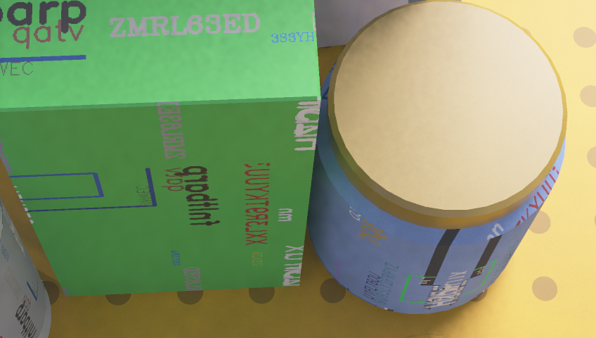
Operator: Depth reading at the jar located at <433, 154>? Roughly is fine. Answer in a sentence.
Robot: As far as I can tell, the jar located at <433, 154> is 17 inches from the camera.
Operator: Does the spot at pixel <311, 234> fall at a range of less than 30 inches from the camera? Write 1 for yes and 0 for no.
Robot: 1
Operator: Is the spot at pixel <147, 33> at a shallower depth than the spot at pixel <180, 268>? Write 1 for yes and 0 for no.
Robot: 1
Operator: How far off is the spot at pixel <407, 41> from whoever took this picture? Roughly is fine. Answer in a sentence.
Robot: The spot at pixel <407, 41> is at a depth of 17 inches.
